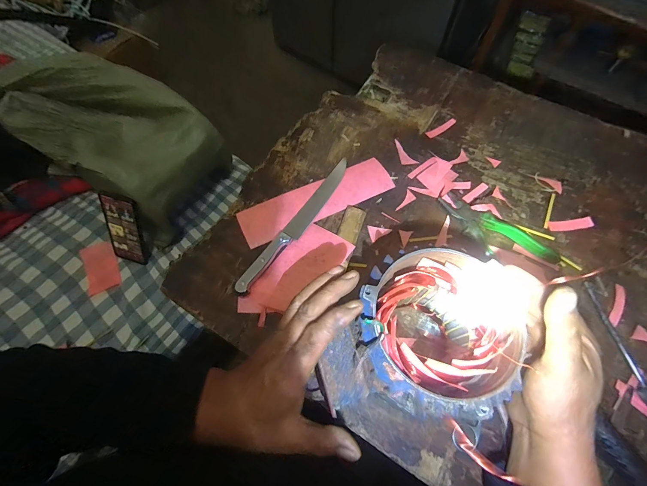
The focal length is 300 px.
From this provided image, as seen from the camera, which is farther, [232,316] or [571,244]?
[571,244]

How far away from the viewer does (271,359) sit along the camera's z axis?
26.9 cm

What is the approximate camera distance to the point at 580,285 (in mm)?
453

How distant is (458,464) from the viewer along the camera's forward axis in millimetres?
359

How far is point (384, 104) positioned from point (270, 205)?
1.073 feet

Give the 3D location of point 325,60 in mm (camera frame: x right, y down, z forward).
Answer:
(12, -896, 1470)

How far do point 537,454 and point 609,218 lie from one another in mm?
455

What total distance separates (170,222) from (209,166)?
15.9 centimetres

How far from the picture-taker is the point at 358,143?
1.868 ft

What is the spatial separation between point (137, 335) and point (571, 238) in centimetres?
81.7

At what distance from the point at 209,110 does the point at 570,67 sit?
1.414m

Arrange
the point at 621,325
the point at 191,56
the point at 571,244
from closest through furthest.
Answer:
the point at 621,325 < the point at 571,244 < the point at 191,56

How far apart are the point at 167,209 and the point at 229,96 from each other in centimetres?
98.4

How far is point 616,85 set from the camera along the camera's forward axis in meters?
1.035

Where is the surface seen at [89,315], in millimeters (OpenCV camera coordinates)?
(-487, 152, 624)

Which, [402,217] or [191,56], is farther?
[191,56]

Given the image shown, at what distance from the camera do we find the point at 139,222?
62.5 centimetres

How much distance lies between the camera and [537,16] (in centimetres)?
109.7

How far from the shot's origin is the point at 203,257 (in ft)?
1.533

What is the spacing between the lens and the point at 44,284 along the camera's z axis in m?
0.652

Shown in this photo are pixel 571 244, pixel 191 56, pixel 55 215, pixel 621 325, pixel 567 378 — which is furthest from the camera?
pixel 191 56

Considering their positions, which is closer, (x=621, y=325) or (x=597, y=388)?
(x=597, y=388)

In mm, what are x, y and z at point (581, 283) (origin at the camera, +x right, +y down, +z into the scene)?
(392, 61, 454)
